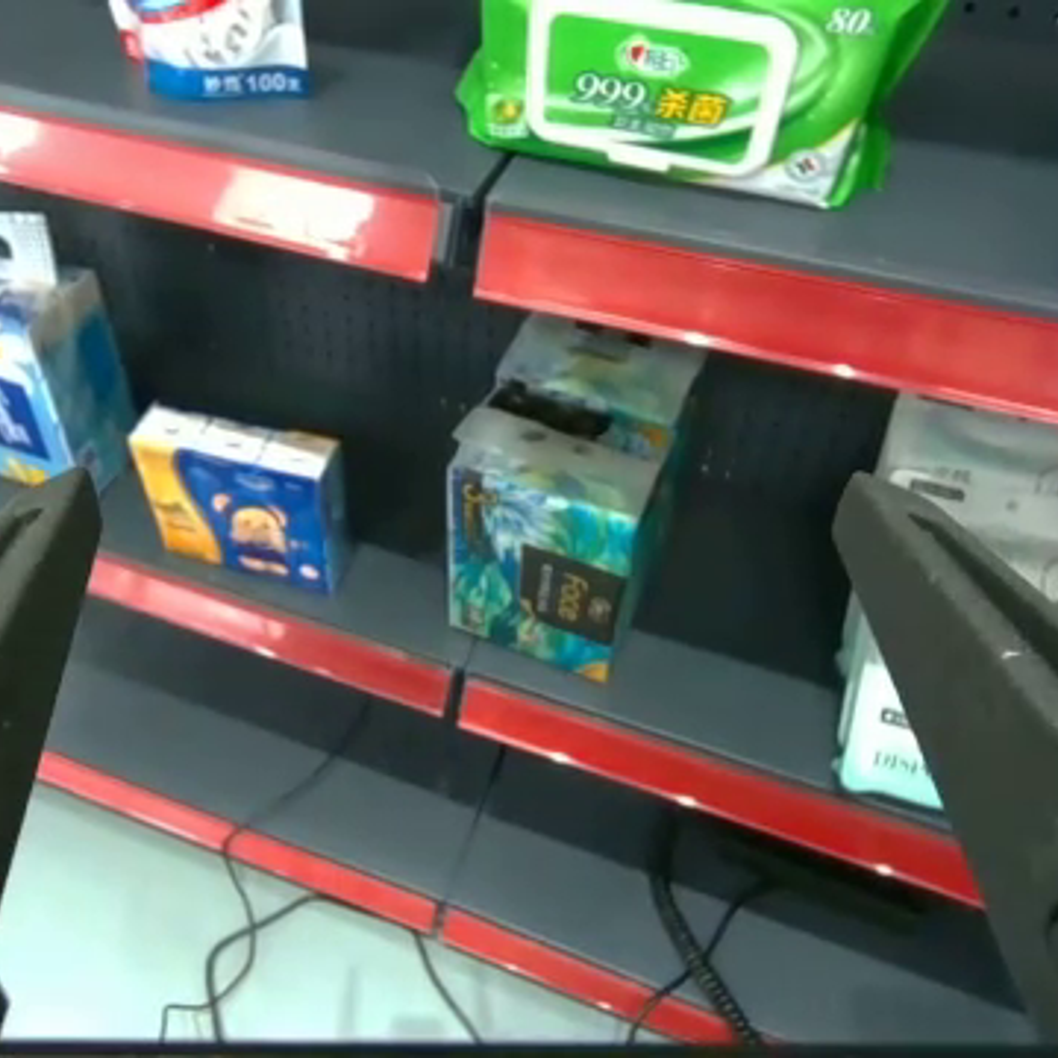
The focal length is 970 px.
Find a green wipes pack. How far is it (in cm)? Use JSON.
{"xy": [683, 86], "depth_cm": 42.0}
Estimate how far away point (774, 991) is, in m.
0.913
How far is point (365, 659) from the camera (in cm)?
75.3
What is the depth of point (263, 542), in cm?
74.9
